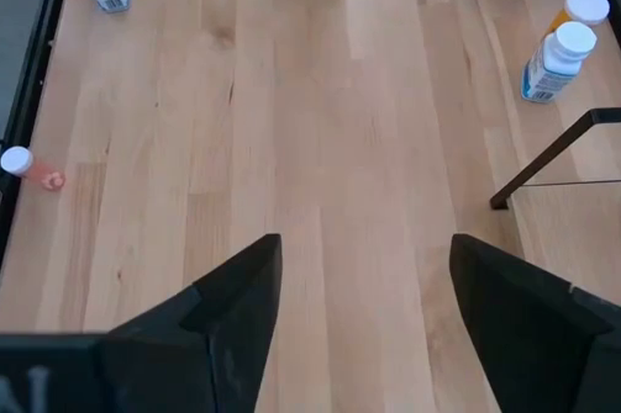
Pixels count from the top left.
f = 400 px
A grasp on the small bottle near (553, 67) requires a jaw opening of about 1.9 inches.
